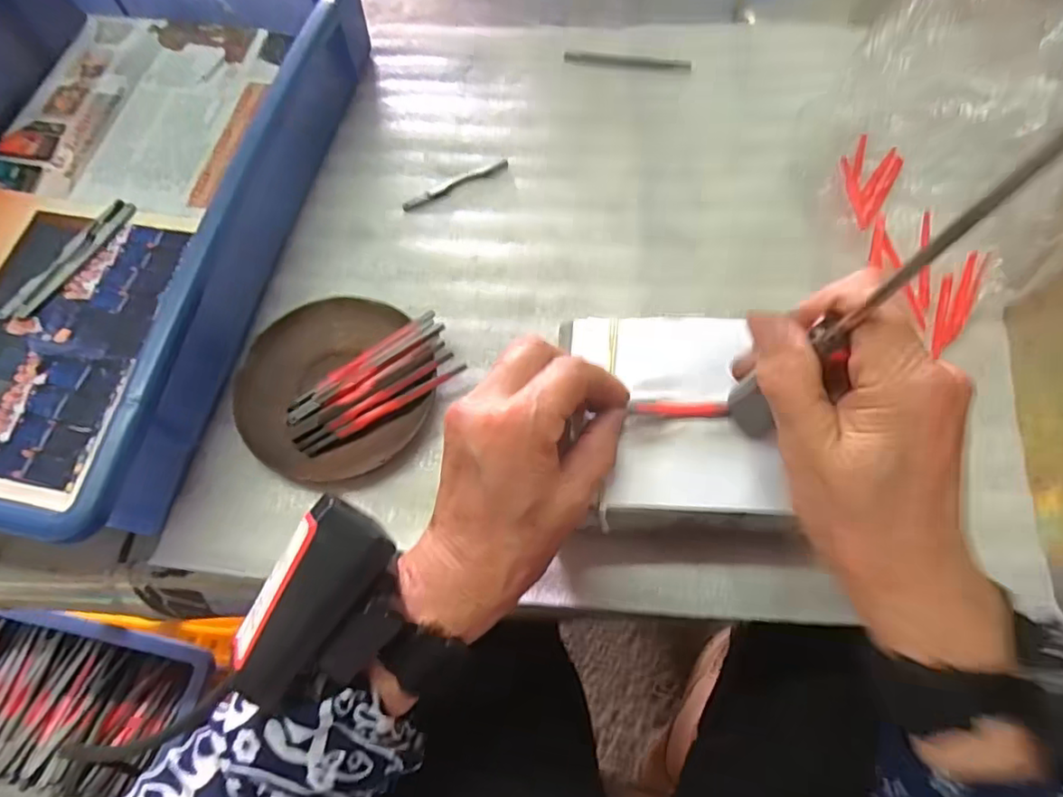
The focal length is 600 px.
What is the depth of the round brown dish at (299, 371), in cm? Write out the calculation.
Opposite edges: (231, 394), (434, 394)
Physical span ≈ 11.8 cm
Span in the image = 434 - 231 = 203 px
Distance from the camera = focal length × physical span / span in the image = 600 × 11.8 / 203 = 34.9 cm
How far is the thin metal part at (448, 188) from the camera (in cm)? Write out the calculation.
Opposite edges: (402, 208), (508, 160)
Physical span ≈ 8.2 cm
Span in the image = √((508 - 402)² + (208 - 160)²) = 116 px
Distance from the camera = focal length × physical span / span in the image = 600 × 8.2 / 116 = 42.4 cm
